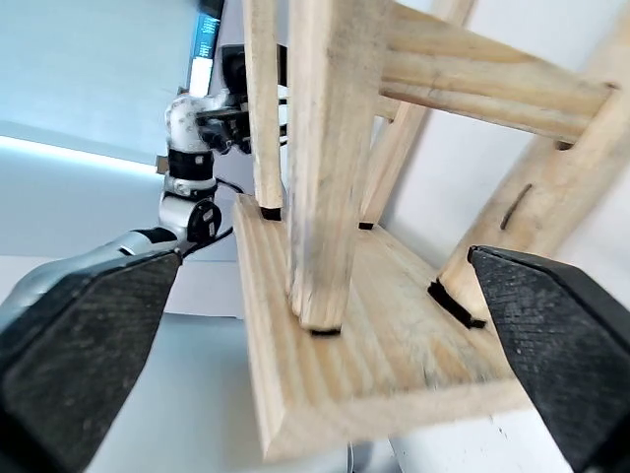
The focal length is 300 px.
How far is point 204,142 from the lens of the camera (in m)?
0.381

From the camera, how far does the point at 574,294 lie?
2.40 inches

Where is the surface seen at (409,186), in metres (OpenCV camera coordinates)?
(0.087, -0.059, 0.287)

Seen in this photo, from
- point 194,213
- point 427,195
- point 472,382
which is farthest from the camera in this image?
point 194,213

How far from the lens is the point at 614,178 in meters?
0.140

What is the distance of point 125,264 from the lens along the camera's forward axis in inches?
2.97

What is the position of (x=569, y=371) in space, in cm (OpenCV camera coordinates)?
(5.1, 2.5, 6.1)

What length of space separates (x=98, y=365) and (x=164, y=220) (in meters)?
0.403

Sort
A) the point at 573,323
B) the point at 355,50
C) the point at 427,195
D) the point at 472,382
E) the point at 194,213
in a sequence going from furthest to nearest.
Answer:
the point at 194,213, the point at 427,195, the point at 472,382, the point at 355,50, the point at 573,323

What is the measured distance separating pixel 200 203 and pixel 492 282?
0.404 m

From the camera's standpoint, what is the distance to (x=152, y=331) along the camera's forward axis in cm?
8.3

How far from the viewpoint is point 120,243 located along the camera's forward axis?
0.375 meters

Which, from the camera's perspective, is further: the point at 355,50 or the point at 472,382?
the point at 472,382

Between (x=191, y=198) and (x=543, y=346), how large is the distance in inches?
16.80

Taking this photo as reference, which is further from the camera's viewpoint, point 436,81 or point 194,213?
point 194,213

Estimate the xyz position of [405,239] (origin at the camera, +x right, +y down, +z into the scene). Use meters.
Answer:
(0.082, -0.008, 0.284)

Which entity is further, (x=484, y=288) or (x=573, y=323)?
(x=484, y=288)

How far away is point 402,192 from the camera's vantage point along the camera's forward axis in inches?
11.64

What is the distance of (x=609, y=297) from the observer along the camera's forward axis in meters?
0.060

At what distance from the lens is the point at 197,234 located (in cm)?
43.4

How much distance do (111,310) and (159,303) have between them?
0.020 meters

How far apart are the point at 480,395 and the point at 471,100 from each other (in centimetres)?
11.9

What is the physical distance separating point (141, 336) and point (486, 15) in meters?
0.309
